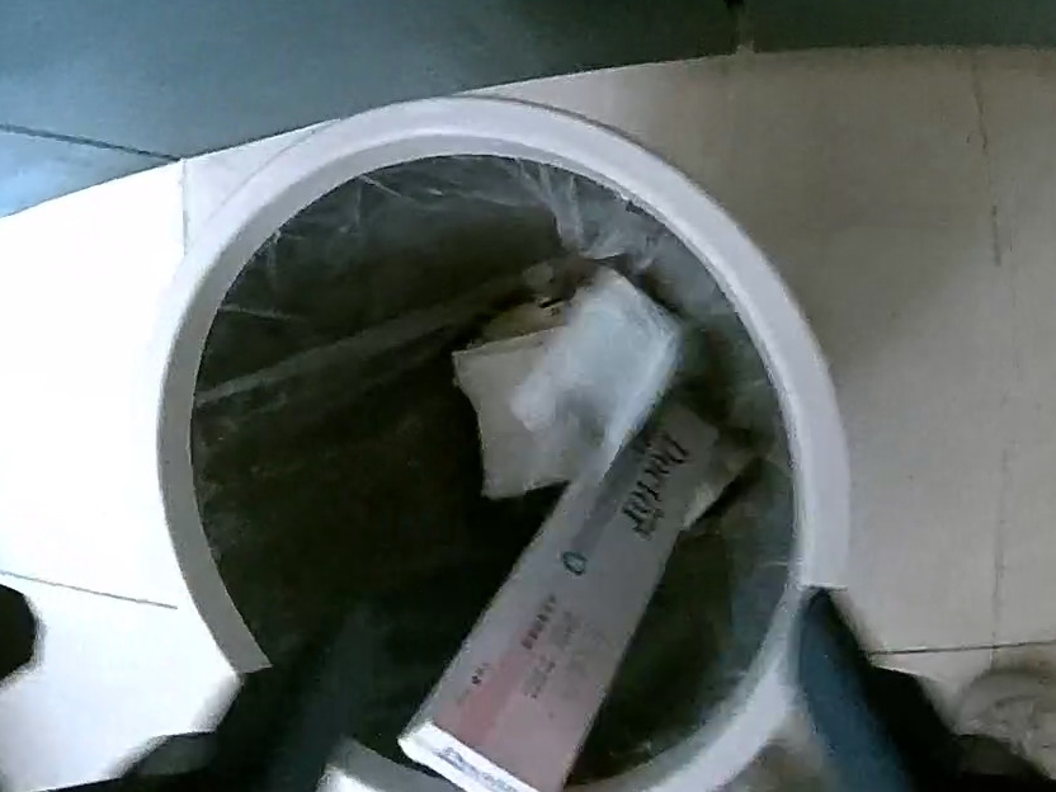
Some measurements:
required jaw opening for the box located at <509, 712>:
5.3 cm
larger camera distance the box located at <509, 712> or the white-rimmed trash bin:
the white-rimmed trash bin
